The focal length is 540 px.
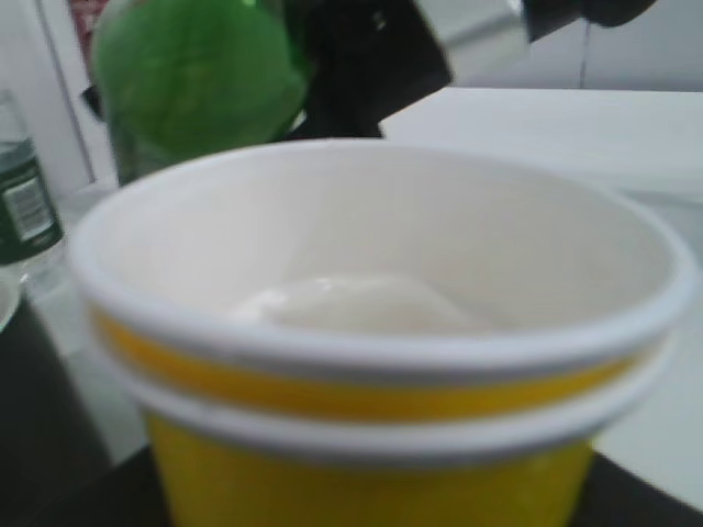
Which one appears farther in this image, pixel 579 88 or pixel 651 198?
pixel 579 88

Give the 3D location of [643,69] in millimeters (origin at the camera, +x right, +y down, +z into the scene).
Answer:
(326, -197, 610)

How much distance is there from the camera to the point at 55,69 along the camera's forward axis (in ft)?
1.337

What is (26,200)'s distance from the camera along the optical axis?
0.303 meters

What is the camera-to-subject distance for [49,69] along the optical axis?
40.4 cm

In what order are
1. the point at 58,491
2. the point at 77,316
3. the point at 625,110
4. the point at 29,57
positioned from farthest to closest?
the point at 625,110, the point at 29,57, the point at 77,316, the point at 58,491

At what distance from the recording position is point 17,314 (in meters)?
0.153

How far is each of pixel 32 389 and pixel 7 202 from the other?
0.613 feet

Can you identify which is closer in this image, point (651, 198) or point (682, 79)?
point (651, 198)

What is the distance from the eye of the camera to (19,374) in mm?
147

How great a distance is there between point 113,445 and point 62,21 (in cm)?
33.5

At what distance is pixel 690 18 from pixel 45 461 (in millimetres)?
678

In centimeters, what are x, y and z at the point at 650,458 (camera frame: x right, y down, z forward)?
(10.4, 7.4, 18.9)

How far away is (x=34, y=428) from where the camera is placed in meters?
0.149

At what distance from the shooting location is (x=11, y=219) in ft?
0.977

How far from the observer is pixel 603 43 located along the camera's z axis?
24.21 inches

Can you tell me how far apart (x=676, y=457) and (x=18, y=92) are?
44.0 centimetres

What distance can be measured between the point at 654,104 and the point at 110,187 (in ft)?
1.693

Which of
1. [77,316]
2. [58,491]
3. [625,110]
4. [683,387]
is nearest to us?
[58,491]

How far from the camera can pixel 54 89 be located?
0.411 metres

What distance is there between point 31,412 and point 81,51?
1.180 feet

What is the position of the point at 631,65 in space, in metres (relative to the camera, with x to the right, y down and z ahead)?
(0.314, -0.203, 0.613)

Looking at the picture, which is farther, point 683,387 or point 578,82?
point 578,82
